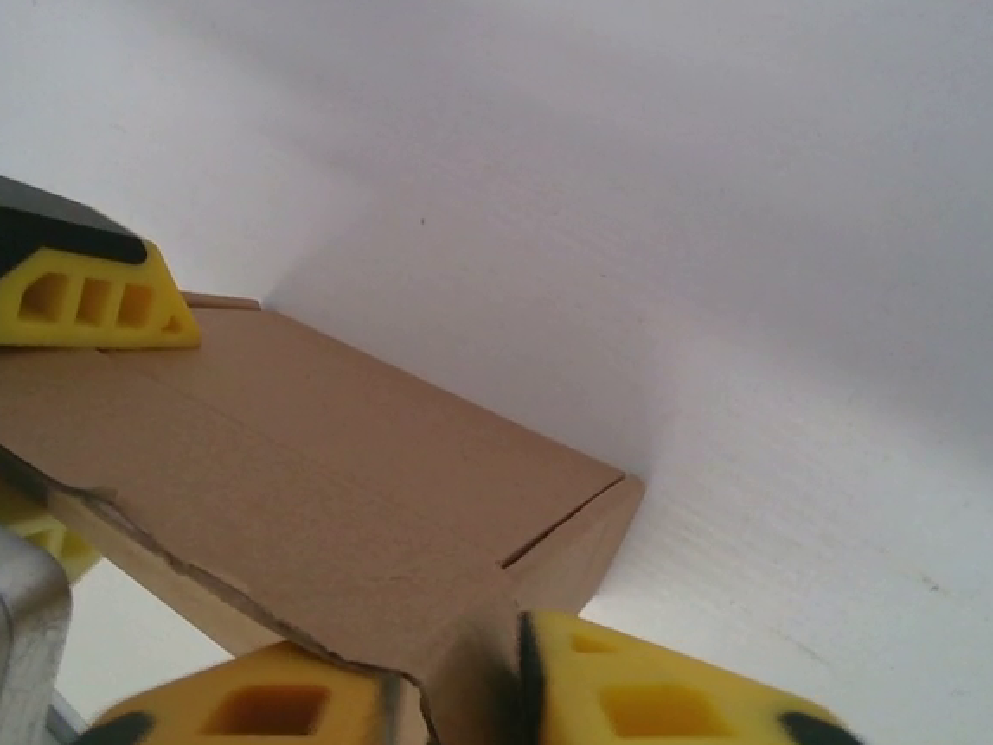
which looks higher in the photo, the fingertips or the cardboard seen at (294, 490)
the cardboard seen at (294, 490)
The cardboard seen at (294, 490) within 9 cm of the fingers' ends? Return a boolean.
true
